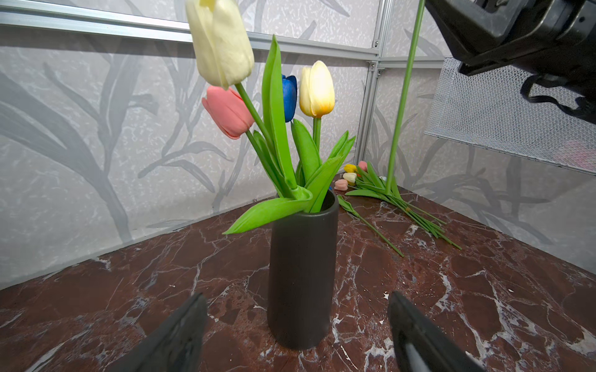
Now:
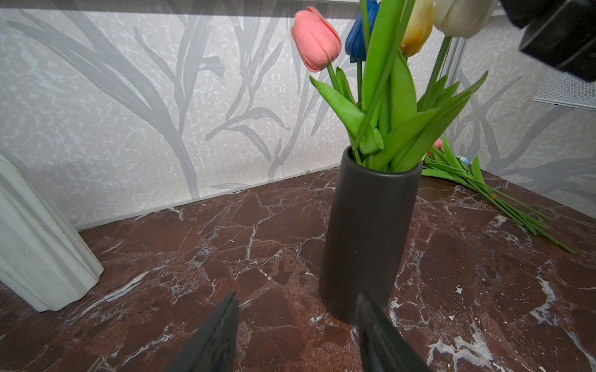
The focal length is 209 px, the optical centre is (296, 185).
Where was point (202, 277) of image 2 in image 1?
[138, 335]
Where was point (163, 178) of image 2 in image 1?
[84, 224]
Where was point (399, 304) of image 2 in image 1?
[339, 319]
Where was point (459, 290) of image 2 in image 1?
[386, 296]
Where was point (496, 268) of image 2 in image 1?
[412, 271]
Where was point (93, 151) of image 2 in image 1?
out of view
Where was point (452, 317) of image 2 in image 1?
[382, 322]
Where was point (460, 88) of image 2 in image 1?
[377, 120]
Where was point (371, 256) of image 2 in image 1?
[307, 284]
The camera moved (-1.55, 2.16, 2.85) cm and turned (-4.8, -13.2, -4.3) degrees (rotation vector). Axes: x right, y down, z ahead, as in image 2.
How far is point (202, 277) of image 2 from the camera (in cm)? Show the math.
Same point in image 1: (138, 335)
Lens distortion: small, but non-square pixels can throw off triangulation
Depth: about 34.1 cm
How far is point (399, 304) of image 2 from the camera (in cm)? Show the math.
Same point in image 1: (339, 319)
Lens distortion: small, but non-square pixels can throw off triangulation
Depth: about 30.2 cm
